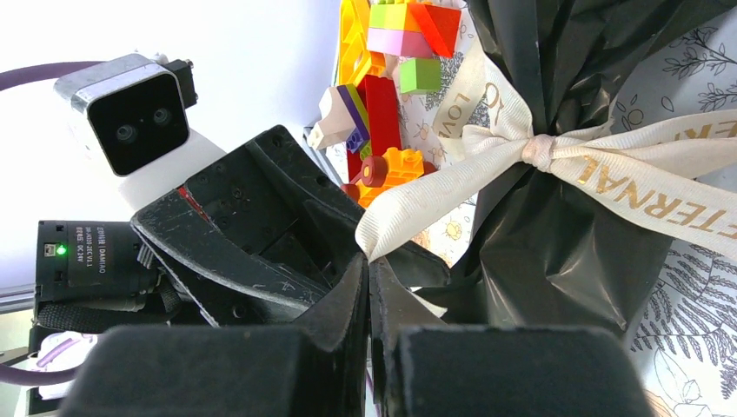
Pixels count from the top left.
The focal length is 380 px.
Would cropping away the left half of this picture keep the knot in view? yes
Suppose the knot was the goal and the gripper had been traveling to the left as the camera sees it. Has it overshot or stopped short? overshot
